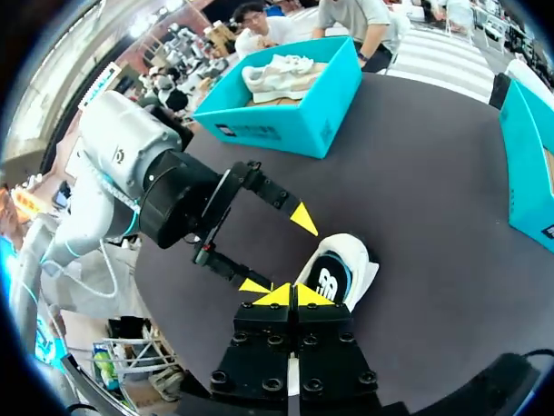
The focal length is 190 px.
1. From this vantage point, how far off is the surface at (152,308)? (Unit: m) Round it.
0.50
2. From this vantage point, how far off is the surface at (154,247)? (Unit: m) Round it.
0.58
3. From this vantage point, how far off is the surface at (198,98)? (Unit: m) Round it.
2.83
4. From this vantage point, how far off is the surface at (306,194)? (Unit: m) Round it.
0.36
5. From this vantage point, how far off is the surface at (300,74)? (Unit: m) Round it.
0.40
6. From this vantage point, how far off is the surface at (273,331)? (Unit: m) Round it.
0.07
